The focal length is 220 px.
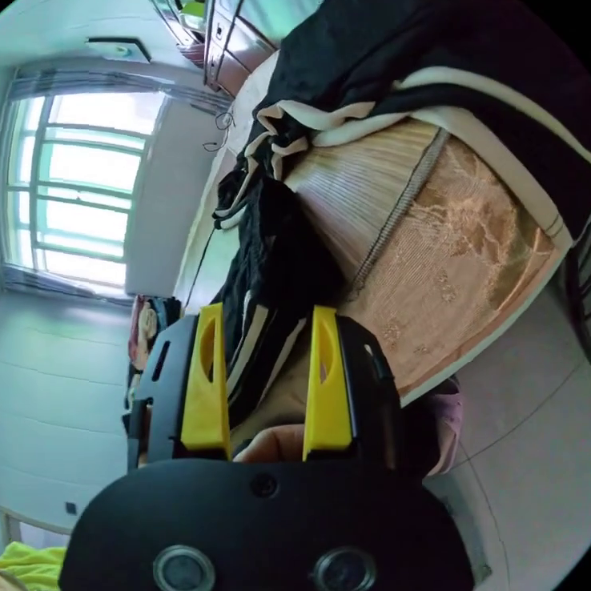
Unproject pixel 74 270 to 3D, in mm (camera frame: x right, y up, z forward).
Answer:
(-3272, 481, 2304)

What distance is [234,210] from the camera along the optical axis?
2.203 ft

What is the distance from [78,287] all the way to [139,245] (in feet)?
4.305

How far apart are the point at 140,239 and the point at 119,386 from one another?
6.448 feet

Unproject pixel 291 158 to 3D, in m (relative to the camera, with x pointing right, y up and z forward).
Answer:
(-0.002, 0.284, 0.423)

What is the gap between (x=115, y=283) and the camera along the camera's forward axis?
2.755 meters

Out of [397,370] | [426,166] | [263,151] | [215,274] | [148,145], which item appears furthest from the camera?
[148,145]

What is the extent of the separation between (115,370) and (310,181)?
342.8 cm

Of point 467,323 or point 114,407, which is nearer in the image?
point 467,323

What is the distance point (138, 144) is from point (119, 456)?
12.157ft

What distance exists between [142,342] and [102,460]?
190.8cm

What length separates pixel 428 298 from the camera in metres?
0.208

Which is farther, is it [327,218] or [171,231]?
[171,231]

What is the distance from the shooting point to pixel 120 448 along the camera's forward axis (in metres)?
1.663

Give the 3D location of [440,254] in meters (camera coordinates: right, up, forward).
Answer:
(0.137, 0.041, 0.189)

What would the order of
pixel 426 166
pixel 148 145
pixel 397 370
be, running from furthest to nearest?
pixel 148 145 > pixel 397 370 > pixel 426 166

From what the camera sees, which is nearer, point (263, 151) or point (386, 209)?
point (386, 209)

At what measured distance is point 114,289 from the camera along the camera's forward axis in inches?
110.46

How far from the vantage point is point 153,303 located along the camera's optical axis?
4.768 ft

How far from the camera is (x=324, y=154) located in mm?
314

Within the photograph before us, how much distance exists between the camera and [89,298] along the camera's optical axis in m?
2.588

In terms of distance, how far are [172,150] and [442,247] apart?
264.4 centimetres

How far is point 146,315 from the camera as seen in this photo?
4.310 feet
